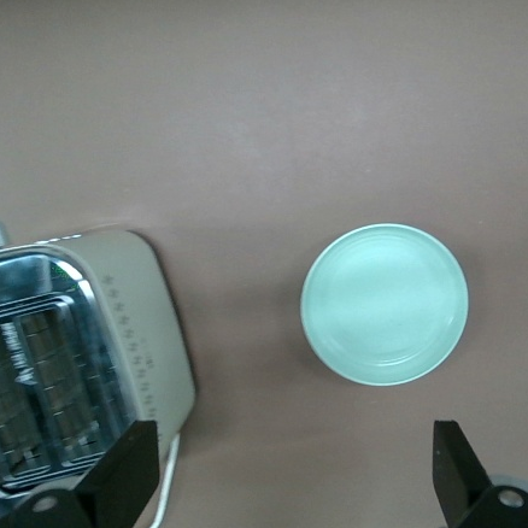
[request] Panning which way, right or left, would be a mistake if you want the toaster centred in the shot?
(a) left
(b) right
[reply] (b)
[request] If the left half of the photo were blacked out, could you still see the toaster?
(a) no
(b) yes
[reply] (a)
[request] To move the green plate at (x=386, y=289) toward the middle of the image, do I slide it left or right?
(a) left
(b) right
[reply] (a)
